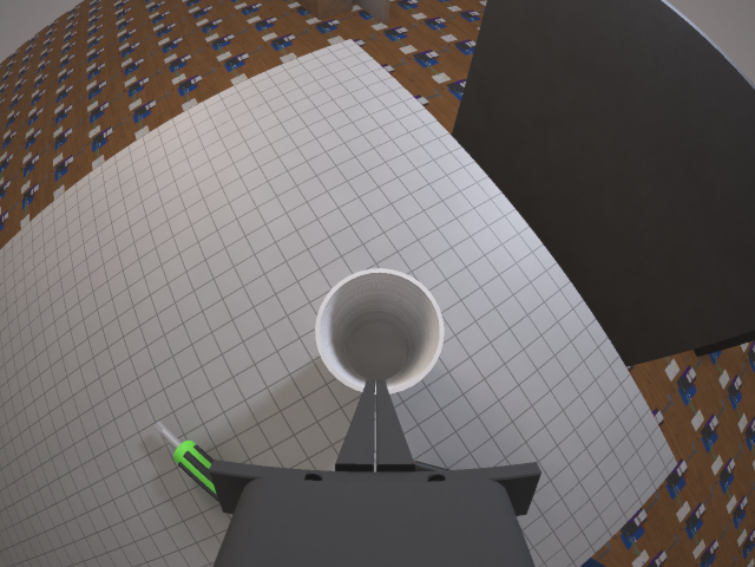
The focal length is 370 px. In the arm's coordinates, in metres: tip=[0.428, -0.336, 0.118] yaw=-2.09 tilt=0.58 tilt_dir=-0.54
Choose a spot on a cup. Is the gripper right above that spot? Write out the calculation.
Cup: at (379, 330)
Where the gripper would land: (374, 391)
Gap right in the picture ~ 0.005 m
Gap up in the picture ~ 0.059 m
Picture right, in the arm's axes = (cos(yaw), sin(yaw)) = (cos(-2.09), sin(-2.09)) = (-0.496, -0.868)
Picture up, in the arm's axes = (-sin(yaw), cos(yaw)) = (0.868, -0.496)
Move = gap right * picture right + gap up * picture up = 0.005 * (-0.496, -0.868) + 0.059 * (0.868, -0.496) = (0.049, -0.034) m
New position = tip + move = (0.428, -0.336) + (0.049, -0.034) = (0.477, -0.370) m
Length of the move = sqrt(0.049**2 + (-0.034)**2) = 0.060 m
Lined up (within 0.02 m)? 0.060 >= 0.02, so no
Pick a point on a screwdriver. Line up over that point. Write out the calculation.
Screwdriver: at (190, 460)
Where the gripper would land: (374, 391)
Gap right in the picture ~ -0.157 m
Gap up in the picture ~ -0.068 m
Picture right, in the arm's axes = (cos(yaw), sin(yaw)) = (cos(-2.09), sin(-2.09)) = (-0.496, -0.868)
Picture up, in the arm's axes = (-sin(yaw), cos(yaw)) = (0.868, -0.496)
Move = gap right * picture right + gap up * picture up = -0.157 * (-0.496, -0.868) + (-0.068) * (0.868, -0.496) = (0.019, 0.170) m
New position = tip + move = (0.428, -0.336) + (0.019, 0.170) = (0.447, -0.166) m
Length of the move = sqrt(0.019**2 + 0.170**2) = 0.171 m
Already lined up (within 0.02 m)? 0.171 >= 0.02, so no
